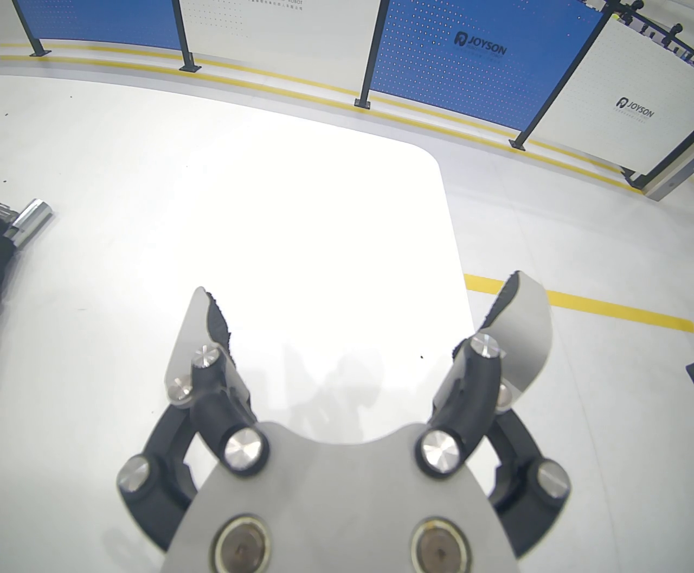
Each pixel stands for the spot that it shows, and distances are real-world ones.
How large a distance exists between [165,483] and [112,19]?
3.388 metres

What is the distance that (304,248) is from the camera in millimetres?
269

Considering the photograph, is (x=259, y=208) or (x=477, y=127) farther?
(x=477, y=127)

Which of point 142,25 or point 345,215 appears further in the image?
point 142,25

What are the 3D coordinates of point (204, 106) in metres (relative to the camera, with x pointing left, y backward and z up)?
(0.215, -0.383, 0.261)

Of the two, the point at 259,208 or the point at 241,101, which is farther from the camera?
the point at 241,101

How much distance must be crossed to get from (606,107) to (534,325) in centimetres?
310.7

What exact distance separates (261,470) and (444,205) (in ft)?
1.188

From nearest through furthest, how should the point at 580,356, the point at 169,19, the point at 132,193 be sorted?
1. the point at 132,193
2. the point at 580,356
3. the point at 169,19

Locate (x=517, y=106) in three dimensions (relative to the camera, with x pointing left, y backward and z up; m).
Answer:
(-1.463, -2.106, 1.448)

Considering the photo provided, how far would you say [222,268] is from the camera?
24.0 centimetres

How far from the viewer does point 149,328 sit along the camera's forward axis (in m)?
0.199

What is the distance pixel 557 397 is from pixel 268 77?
3.015 meters

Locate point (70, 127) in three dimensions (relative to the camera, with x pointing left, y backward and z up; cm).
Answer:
(36.2, -30.8, 19.7)

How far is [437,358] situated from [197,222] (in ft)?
0.877

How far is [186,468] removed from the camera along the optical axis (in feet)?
0.251

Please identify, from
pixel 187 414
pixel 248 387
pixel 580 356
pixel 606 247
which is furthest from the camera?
pixel 606 247

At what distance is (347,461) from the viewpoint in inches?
2.25

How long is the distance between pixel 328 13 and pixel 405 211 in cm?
239.2

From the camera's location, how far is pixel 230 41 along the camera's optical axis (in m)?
2.034

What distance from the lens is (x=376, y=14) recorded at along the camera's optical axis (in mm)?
1784

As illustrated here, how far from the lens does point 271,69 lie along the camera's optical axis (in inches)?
86.33

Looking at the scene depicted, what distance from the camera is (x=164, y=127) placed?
0.340 m
